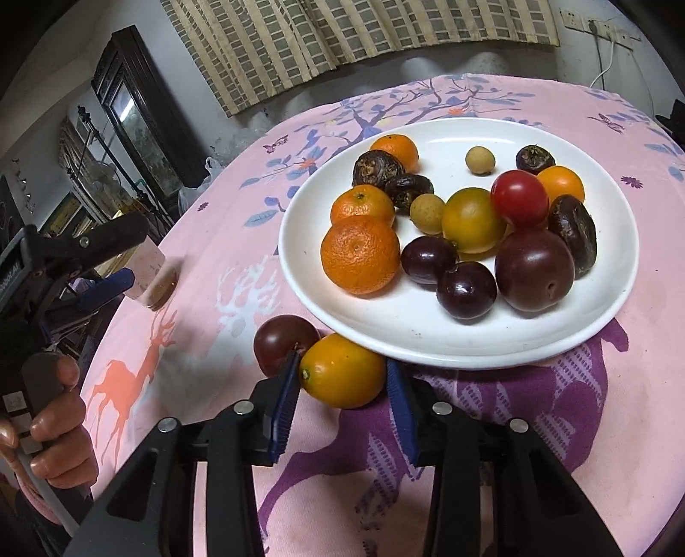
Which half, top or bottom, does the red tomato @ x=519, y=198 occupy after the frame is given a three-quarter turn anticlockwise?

bottom

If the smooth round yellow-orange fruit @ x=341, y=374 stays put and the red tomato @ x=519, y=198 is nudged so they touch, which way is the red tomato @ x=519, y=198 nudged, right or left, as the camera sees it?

left

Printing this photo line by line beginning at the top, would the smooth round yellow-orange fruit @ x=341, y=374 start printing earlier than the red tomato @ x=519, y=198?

no

